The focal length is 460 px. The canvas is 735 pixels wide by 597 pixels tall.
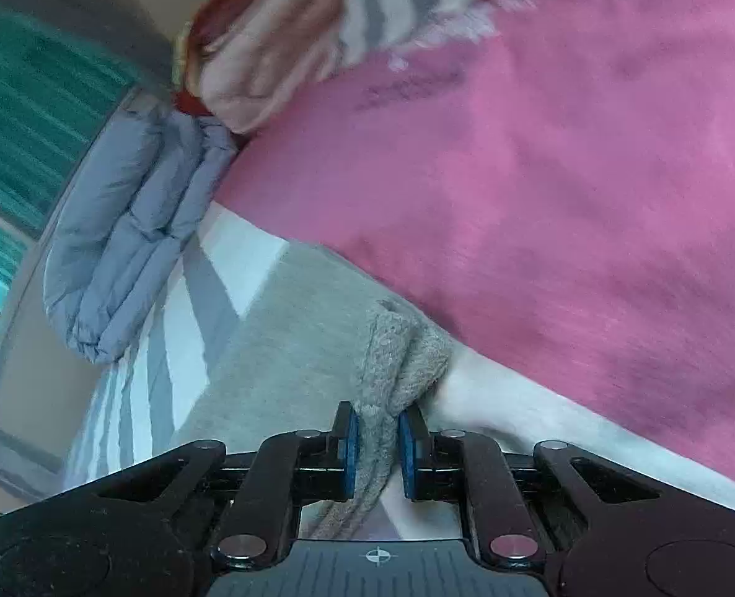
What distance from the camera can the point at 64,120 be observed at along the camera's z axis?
147.7 cm

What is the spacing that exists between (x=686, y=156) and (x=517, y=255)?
0.221ft

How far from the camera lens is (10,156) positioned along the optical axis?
4.607 feet

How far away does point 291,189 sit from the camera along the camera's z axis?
16.31 inches

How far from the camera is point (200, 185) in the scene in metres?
0.835

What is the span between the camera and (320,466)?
0.287 feet

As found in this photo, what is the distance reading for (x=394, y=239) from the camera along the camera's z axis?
222mm

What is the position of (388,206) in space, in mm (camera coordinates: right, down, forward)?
(11, -49, 245)

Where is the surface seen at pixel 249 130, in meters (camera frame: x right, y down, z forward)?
(-0.225, -0.317, 0.818)

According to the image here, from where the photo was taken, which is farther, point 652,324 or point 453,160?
point 453,160

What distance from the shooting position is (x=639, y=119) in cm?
13.3

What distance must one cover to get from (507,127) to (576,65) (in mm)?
47

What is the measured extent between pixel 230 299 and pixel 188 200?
535mm

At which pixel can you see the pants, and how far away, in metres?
[396,362], 0.134 metres

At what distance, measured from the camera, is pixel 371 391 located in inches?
5.22

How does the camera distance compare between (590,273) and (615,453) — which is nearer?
(615,453)

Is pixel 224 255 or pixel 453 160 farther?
pixel 224 255

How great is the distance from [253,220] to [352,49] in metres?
0.267
